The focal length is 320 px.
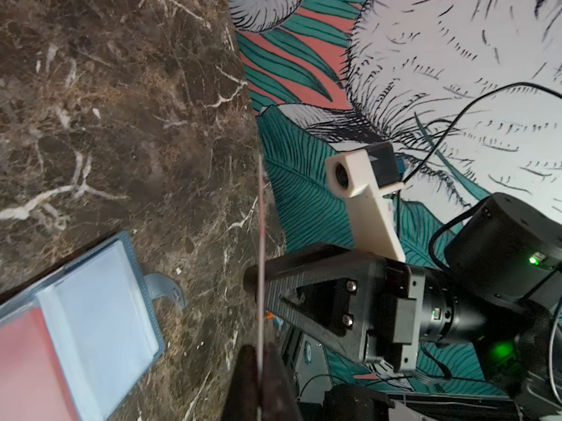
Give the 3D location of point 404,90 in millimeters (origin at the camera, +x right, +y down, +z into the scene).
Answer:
(218, -203, 577)

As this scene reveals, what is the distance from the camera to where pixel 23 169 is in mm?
188

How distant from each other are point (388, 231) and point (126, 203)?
0.21 m

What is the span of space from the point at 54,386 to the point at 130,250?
0.312ft

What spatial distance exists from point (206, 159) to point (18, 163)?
225 mm

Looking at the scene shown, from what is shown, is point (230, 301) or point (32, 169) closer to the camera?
point (32, 169)

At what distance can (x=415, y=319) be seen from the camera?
0.22m

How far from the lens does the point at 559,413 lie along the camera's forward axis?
269 mm

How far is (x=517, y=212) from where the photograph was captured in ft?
0.81

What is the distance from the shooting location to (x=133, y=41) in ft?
0.96

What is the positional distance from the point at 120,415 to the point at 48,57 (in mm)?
248

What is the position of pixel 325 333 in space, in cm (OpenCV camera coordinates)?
(2.8, 7.5, 22.7)

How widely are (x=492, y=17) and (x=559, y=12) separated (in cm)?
8.6

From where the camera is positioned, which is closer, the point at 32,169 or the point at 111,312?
the point at 32,169

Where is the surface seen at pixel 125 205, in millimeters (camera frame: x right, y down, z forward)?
(-132, -4, 264)

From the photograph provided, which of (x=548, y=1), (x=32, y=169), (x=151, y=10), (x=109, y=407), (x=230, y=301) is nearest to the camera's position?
(x=32, y=169)

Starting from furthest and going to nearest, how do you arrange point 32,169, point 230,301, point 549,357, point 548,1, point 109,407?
1. point 548,1
2. point 230,301
3. point 549,357
4. point 109,407
5. point 32,169

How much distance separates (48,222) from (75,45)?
13.1 centimetres

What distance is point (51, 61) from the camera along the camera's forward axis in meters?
0.21

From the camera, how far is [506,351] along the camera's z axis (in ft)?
0.90

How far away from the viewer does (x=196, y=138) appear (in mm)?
378

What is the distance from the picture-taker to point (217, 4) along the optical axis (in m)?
0.48

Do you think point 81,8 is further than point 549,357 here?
No
